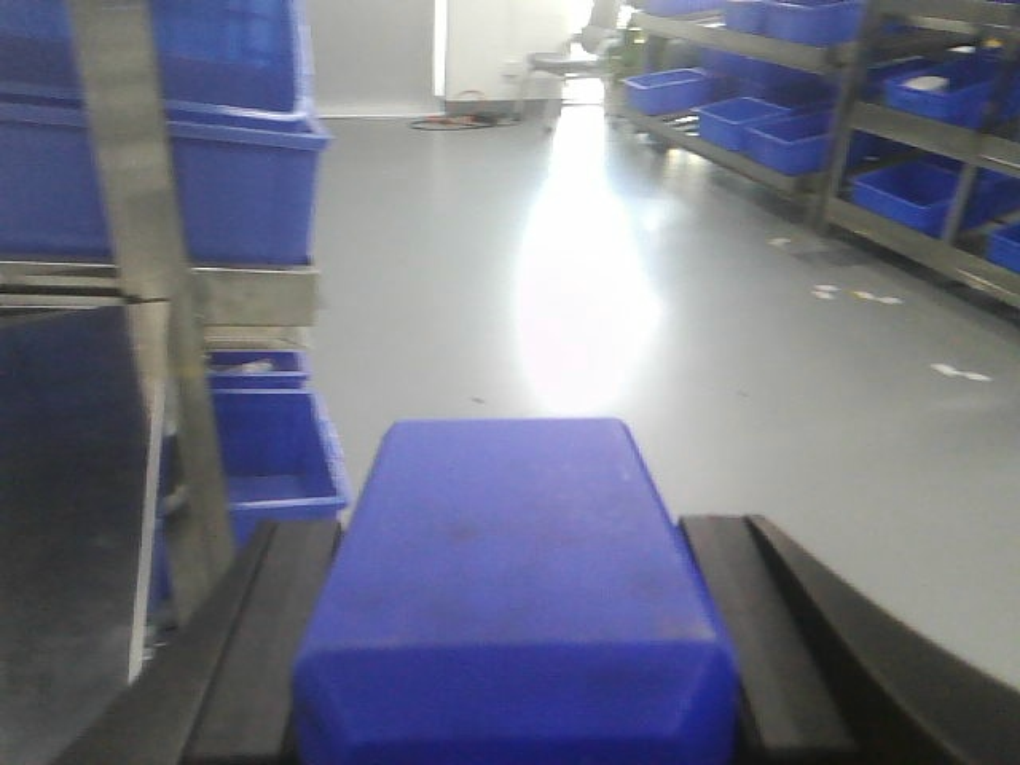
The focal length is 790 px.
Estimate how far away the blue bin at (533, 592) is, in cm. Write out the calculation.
Physical size ≈ 4.0 cm
Opposite edges: (322, 592), (706, 592)
Size in the image = 706 - 322 = 384 px
Depth = focal length × physical size / size in the image = 790 × 4.0 / 384 = 8.2 cm
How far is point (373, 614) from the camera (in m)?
0.079
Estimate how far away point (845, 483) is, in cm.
212.9
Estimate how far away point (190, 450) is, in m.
0.847
